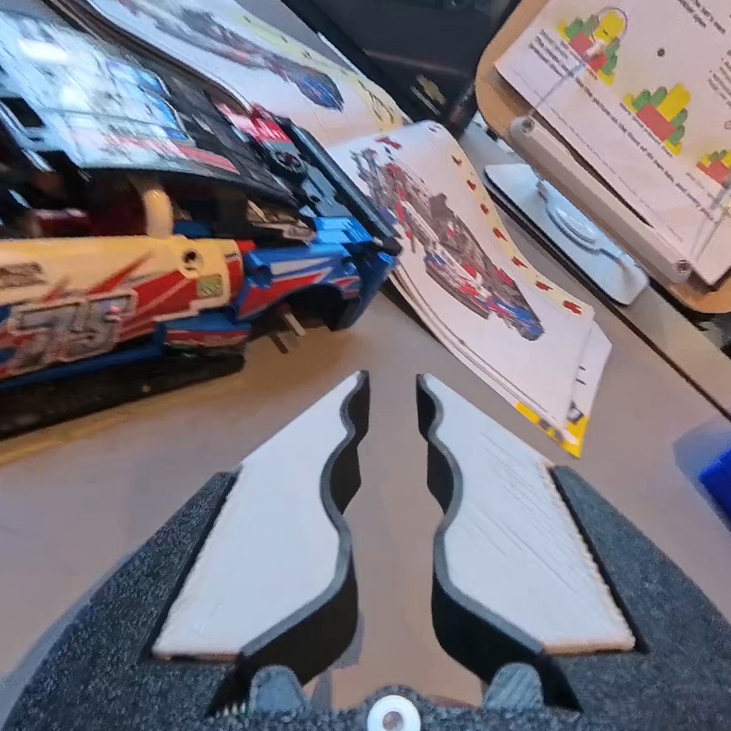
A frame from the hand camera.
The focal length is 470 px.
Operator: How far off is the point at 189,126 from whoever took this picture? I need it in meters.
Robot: 0.189 m
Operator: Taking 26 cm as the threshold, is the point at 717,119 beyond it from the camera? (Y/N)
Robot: Y
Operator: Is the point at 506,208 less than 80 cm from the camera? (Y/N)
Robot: Y
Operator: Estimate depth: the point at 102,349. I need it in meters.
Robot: 0.169 m
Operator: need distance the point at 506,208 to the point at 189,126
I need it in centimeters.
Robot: 40.9 cm
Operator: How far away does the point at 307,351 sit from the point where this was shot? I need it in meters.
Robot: 0.243 m
